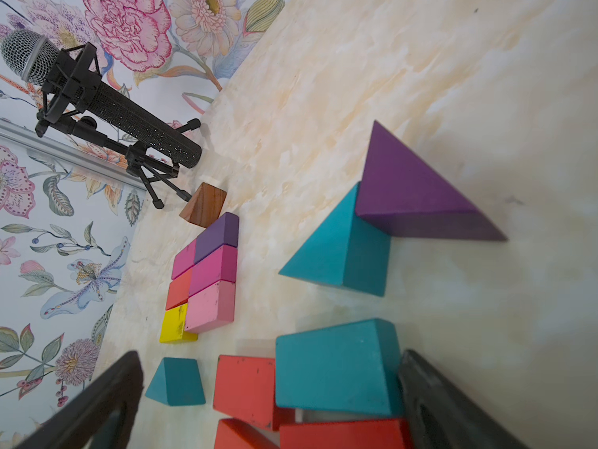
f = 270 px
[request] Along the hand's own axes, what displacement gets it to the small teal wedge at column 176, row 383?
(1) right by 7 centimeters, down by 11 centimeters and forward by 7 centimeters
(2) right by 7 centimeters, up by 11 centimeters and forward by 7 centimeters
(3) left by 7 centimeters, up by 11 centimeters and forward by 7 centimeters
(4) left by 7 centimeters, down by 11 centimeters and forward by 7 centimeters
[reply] (4) left by 7 centimeters, down by 11 centimeters and forward by 7 centimeters
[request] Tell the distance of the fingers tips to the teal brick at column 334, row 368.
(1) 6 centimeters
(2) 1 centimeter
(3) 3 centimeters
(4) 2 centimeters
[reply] (3) 3 centimeters
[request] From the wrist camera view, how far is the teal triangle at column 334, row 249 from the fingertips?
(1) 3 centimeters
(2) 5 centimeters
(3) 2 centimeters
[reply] (2) 5 centimeters
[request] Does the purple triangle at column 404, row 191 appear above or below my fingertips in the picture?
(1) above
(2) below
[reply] (1) above
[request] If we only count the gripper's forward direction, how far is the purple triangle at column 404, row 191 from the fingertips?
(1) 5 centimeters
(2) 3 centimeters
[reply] (2) 3 centimeters
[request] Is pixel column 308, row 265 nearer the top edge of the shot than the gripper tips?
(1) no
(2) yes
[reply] (2) yes
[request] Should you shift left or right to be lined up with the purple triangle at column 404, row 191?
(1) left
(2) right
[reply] (2) right
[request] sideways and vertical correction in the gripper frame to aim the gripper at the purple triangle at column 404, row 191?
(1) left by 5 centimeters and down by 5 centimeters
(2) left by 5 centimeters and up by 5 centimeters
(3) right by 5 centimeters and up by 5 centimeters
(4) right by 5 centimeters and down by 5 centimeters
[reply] (3) right by 5 centimeters and up by 5 centimeters
